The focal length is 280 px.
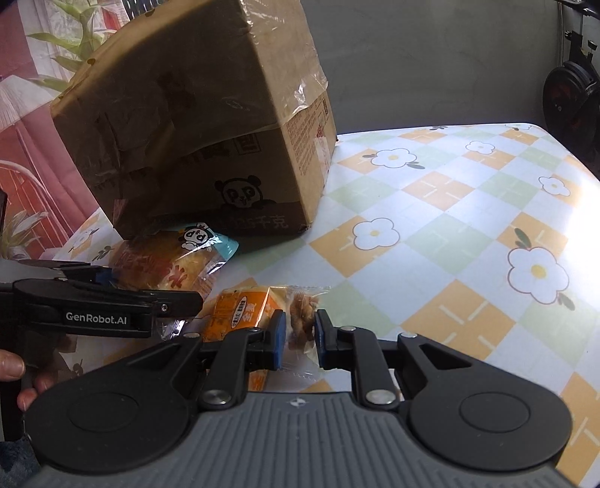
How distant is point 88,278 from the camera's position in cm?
19.9

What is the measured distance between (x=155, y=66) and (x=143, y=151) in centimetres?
8.3

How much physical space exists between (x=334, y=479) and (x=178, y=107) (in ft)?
0.76

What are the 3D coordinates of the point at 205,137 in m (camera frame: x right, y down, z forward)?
(-0.069, -0.084, 0.193)

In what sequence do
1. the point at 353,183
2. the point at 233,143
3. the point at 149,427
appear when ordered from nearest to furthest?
the point at 149,427
the point at 233,143
the point at 353,183

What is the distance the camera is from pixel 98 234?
418 mm

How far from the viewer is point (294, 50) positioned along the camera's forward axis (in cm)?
21.3

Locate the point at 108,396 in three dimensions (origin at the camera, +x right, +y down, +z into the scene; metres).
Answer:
(-0.044, 0.035, 0.048)

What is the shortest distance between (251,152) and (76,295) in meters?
0.16

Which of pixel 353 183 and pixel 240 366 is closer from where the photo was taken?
pixel 240 366

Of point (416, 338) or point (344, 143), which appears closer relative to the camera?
point (416, 338)

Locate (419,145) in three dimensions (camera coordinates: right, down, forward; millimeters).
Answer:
(163, -138, 332)

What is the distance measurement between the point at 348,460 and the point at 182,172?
25.2 cm

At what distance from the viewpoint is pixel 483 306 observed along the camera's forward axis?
0.491 feet

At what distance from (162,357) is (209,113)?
6.87 inches

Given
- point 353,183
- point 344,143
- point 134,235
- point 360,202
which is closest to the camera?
point 360,202

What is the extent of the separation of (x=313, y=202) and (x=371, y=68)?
1.29 m

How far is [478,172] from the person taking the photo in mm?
256

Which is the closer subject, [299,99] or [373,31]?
[299,99]

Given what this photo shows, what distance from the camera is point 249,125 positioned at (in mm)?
187

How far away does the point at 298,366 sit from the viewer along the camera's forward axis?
0.459ft

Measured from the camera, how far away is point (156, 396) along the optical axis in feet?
0.17

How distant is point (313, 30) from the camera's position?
1.06 m
